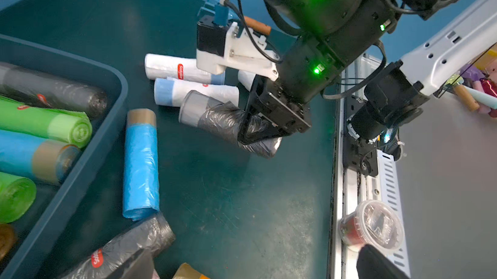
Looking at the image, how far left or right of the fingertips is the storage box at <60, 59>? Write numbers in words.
Left: two hundred seventy-two millimetres.

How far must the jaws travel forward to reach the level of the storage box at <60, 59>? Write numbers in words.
Two hundred forty-one millimetres.

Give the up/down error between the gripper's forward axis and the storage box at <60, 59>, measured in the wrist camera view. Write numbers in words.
Up: forty-nine millimetres.

